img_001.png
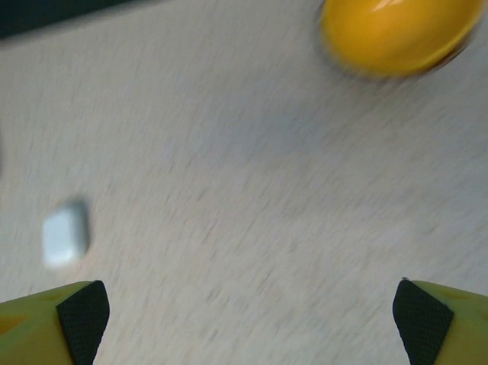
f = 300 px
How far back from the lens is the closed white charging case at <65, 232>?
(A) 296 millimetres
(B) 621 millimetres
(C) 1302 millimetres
A
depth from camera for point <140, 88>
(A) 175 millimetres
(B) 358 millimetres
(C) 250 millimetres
B
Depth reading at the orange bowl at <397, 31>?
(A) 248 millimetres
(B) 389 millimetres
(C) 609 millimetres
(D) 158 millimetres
A
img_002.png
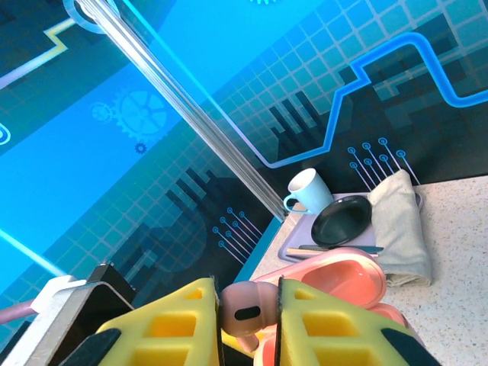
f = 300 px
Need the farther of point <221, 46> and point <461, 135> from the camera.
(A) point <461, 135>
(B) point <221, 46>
B
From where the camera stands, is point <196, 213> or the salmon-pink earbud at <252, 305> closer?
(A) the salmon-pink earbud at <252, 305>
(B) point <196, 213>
A
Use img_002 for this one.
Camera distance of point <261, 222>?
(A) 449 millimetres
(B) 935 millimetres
B
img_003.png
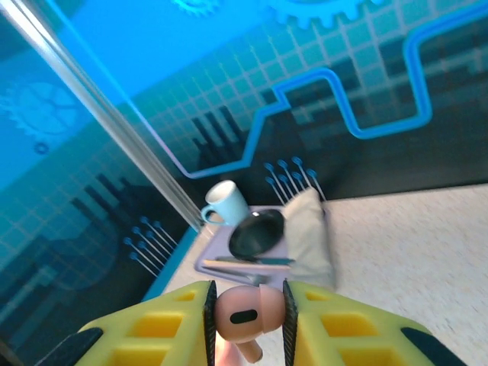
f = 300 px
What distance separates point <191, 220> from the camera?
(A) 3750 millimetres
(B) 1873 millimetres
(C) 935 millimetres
C
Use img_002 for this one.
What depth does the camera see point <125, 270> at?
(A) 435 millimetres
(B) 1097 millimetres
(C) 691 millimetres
C
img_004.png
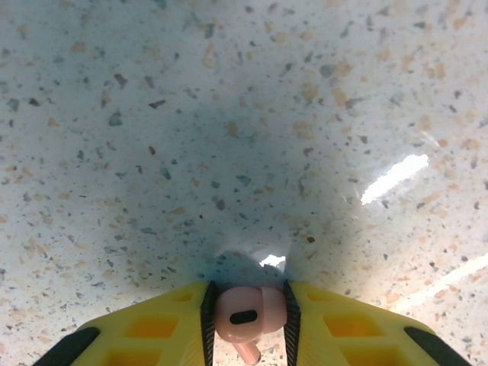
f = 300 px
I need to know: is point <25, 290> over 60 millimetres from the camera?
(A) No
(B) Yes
B
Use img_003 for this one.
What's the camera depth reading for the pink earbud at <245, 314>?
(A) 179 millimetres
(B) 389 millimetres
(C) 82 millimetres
C
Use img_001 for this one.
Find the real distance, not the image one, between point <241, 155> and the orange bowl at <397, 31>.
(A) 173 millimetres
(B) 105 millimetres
A
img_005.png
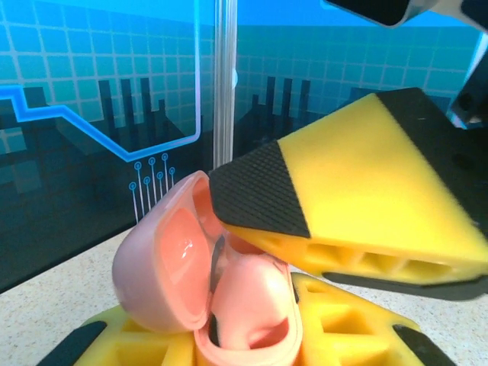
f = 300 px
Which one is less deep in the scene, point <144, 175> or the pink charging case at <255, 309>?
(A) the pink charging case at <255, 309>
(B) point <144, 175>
A
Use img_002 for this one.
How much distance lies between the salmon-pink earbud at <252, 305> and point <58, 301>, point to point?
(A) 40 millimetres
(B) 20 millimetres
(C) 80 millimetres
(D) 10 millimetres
C
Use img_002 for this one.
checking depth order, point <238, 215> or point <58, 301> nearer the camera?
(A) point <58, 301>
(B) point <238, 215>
A
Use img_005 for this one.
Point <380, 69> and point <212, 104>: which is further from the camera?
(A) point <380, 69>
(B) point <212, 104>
B
